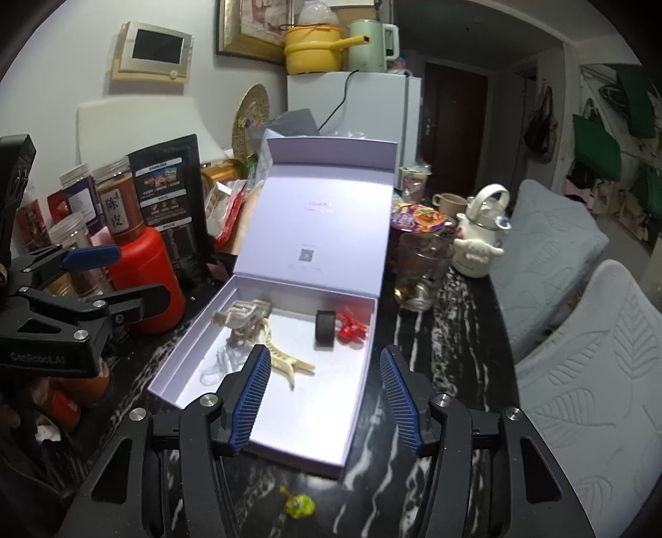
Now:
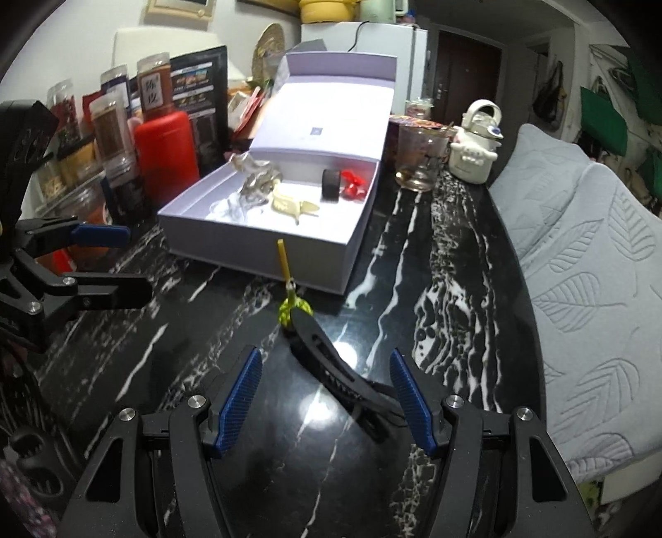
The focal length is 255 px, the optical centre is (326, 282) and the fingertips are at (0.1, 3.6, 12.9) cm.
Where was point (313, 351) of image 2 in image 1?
out of view
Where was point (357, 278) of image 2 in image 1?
[355, 455]
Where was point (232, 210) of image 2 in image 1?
[221, 364]
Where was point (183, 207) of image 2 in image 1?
[168, 376]
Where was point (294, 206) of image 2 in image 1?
[287, 366]
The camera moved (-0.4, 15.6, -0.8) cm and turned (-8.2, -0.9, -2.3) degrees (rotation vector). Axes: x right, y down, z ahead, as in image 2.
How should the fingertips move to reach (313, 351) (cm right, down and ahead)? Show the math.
In image 1: out of view, so can't triangulate
Depth ≈ 16.9 cm
Right of the camera = (x - centre x) × depth / focal length = (313 - 326) × 16.9 / 255 = -0.9 cm
Down from the camera = (y - centre y) × depth / focal length = (351 - 282) × 16.9 / 255 = 4.6 cm
Offset = (right, down, depth) - fingertips = (-0.9, 4.6, 16.9) - (0.1, 3.6, 12.9) = (-1.0, 1.0, 4.0) cm
If I closed now, would that point be between the fingertips? no
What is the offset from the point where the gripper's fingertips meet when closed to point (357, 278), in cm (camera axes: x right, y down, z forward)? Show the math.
In image 1: (355, 455)
Lens distortion: too large to triangulate
Depth ≈ 25.4 cm
Right of the camera = (x - centre x) × depth / focal length = (357 - 326) × 25.4 / 255 = 3.1 cm
Down from the camera = (y - centre y) × depth / focal length = (278 - 282) × 25.4 / 255 = -0.4 cm
Offset = (right, down, depth) - fingertips = (3.1, -0.4, 25.4) - (0.1, 3.6, 12.9) = (3.0, -4.0, 12.5) cm
If I closed now, would that point be between the fingertips? no
